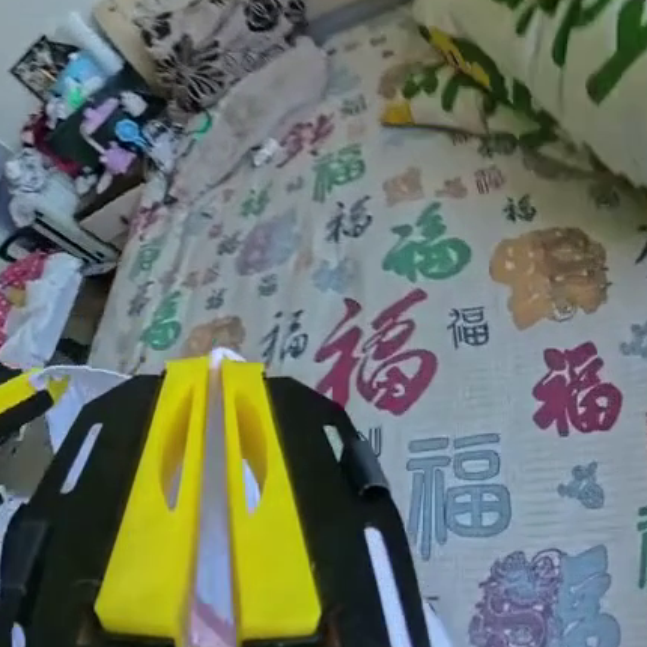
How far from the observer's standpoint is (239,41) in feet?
4.04

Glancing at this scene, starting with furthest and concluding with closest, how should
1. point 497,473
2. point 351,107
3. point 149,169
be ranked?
point 149,169 > point 351,107 > point 497,473

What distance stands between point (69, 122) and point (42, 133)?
0.23 metres

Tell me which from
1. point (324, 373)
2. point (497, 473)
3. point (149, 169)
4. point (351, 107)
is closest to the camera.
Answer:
point (497, 473)

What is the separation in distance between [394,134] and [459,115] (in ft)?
0.52

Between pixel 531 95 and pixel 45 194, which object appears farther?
pixel 45 194

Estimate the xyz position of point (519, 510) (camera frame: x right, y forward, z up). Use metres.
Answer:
(0.249, 0.468, -0.212)

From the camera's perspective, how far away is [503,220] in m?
0.69

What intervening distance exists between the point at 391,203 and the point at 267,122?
564mm

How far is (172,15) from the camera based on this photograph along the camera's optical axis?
127.3 centimetres

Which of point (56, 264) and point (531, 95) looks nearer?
point (531, 95)

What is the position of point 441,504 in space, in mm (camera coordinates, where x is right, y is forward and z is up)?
(161, 514, -223)

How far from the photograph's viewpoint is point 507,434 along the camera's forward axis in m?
0.52

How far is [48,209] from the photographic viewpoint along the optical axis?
1.68m

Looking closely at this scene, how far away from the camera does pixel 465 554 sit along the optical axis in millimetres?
468

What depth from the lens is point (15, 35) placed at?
1387mm

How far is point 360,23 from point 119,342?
1.35 metres

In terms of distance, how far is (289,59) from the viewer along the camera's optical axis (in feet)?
3.96

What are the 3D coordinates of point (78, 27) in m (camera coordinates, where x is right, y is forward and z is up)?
(-0.938, 1.390, 1.326)

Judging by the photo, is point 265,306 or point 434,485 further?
point 265,306

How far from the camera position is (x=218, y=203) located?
1.15 metres

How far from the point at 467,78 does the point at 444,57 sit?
0.12m

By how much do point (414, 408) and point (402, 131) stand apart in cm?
62.7
